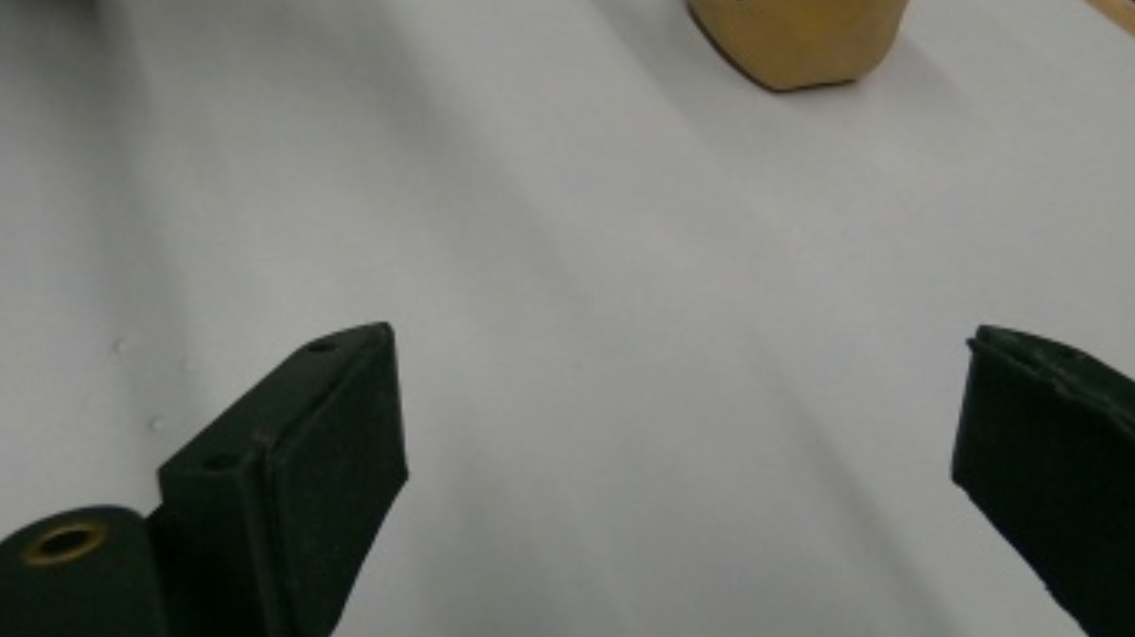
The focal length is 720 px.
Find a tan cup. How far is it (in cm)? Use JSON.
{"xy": [794, 1], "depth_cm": 23.4}
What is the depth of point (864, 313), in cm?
20.8
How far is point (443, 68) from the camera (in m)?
0.232
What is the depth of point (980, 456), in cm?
9.6
